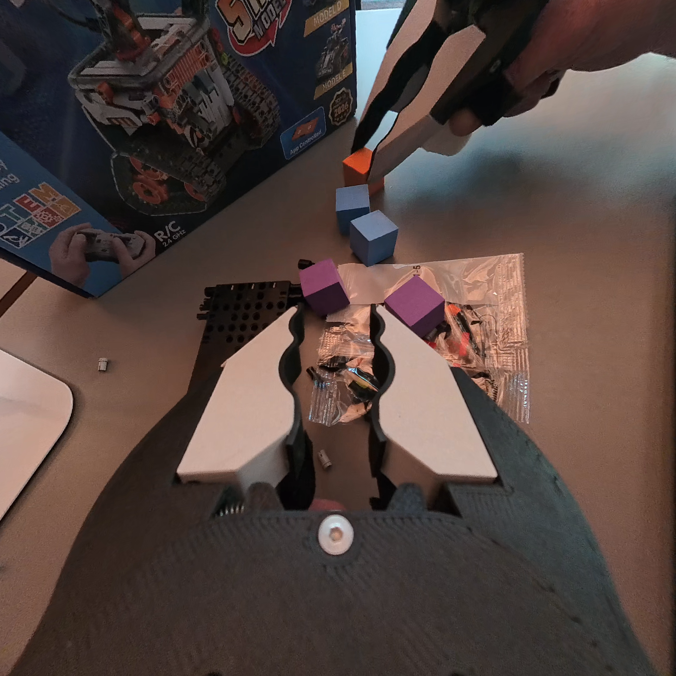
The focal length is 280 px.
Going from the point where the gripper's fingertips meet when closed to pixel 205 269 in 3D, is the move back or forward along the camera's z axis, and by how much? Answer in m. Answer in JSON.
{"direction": "forward", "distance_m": 0.095}

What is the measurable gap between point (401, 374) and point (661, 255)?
8.73 inches

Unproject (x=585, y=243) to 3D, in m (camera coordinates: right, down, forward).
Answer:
(0.172, -0.066, 0.197)

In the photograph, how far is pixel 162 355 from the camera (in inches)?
8.59

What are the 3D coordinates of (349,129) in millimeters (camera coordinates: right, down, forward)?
(12, -217, 294)

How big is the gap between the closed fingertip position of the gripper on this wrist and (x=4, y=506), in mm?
254

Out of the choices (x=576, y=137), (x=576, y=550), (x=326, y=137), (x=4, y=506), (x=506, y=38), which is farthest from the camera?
(x=326, y=137)

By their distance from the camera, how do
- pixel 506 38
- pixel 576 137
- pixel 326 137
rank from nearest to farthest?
pixel 506 38
pixel 576 137
pixel 326 137

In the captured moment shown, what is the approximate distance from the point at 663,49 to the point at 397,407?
0.958ft

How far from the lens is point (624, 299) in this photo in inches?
6.95

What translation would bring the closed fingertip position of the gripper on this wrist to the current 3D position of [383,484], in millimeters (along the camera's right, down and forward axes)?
(25, 97, 6)

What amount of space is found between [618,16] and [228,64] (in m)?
0.234

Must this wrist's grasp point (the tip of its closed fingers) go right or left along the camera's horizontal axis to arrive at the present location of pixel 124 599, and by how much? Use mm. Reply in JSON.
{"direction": "left", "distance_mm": 32}

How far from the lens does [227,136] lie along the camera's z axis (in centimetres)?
23.0

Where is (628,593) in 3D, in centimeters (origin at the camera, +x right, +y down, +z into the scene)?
(12.8, 11.2, 12.5)

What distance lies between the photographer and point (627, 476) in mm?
141

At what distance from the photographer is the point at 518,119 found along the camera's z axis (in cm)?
25.7

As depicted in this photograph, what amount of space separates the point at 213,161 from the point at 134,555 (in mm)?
271

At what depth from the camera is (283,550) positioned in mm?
47

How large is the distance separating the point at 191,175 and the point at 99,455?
221 millimetres

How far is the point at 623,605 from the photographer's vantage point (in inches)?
4.90

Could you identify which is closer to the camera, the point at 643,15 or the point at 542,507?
the point at 542,507

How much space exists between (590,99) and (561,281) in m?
0.200

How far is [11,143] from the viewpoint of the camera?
159 mm

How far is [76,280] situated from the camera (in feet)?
0.761

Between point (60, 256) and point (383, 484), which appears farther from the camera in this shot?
point (60, 256)

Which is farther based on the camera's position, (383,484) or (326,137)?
(326,137)
